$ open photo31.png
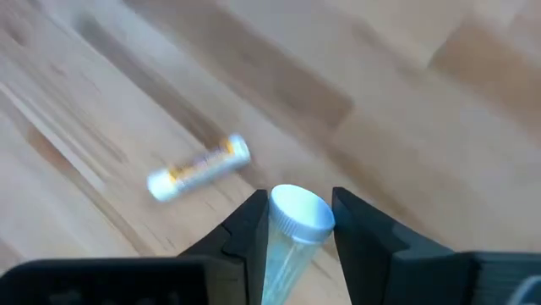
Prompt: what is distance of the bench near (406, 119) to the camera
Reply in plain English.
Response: About 17.0 cm from the camera.

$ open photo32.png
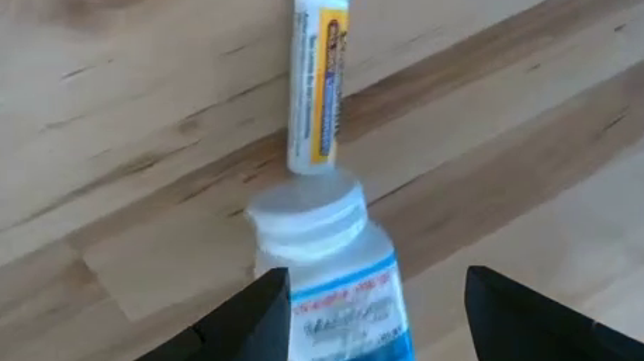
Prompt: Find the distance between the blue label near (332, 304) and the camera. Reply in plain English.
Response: 14.8 cm from the camera.

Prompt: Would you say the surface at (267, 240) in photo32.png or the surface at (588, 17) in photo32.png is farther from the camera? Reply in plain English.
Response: the surface at (588, 17) in photo32.png

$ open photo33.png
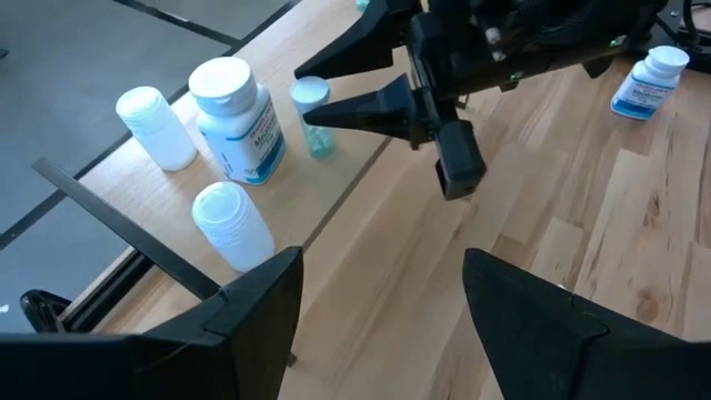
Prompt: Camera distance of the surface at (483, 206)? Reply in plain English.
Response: It's about 42.5 cm away.

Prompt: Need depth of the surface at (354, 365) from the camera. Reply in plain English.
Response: The depth is 34.3 cm.

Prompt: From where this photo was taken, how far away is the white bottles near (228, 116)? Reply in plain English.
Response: I'd estimate 22.6 cm.

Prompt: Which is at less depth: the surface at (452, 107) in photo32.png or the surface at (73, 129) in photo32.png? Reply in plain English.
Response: The surface at (73, 129) in photo32.png is nearer.

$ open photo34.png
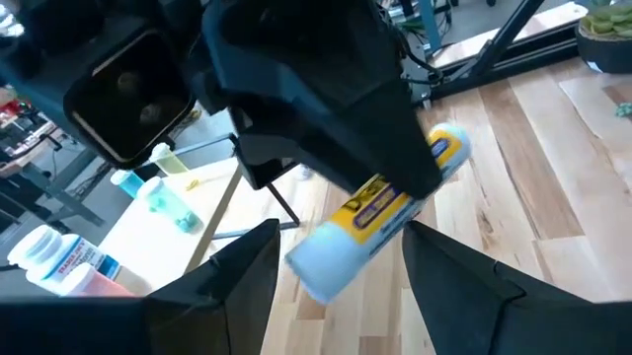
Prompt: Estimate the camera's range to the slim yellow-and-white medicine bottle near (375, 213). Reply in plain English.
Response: Close to 10.3 cm.

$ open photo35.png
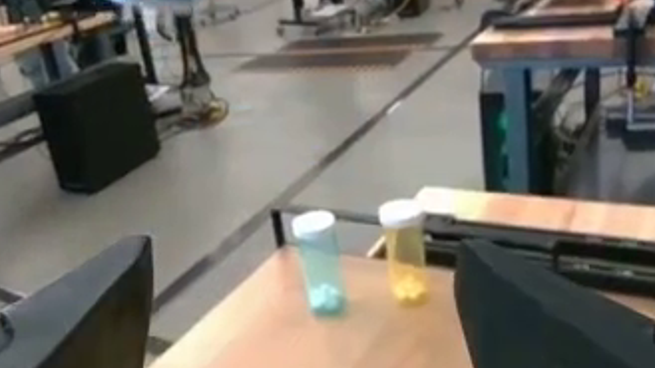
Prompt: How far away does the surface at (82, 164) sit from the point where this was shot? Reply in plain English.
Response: That's 321.1 cm.

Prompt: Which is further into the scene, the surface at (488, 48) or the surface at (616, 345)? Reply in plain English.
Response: the surface at (488, 48)

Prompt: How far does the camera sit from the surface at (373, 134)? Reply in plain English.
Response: About 348.1 cm from the camera.

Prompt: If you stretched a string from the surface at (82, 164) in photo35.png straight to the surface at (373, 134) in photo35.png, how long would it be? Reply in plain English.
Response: Estimated: 153.2 cm.

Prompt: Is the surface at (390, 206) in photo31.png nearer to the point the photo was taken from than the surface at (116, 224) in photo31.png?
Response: yes

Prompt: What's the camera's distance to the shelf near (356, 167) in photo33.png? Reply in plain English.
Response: About 28.2 cm.

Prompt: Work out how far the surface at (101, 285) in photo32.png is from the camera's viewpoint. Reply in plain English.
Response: Close to 17.1 cm.

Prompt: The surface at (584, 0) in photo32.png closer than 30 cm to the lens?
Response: yes

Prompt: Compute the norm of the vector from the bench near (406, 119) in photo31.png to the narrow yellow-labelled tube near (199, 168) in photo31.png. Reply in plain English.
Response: I get 13.9 cm.

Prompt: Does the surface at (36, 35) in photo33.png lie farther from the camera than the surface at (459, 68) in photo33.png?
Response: yes

